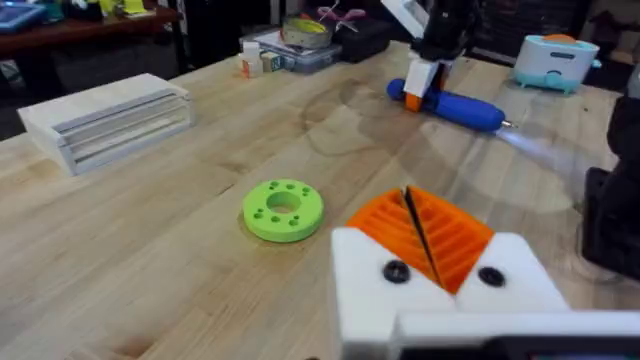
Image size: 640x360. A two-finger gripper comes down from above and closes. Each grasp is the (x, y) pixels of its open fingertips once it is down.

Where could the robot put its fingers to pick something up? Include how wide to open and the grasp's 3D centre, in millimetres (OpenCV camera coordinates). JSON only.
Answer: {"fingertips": [[276, 255], [282, 211]], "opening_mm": 65, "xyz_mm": [-40, 51, 385]}

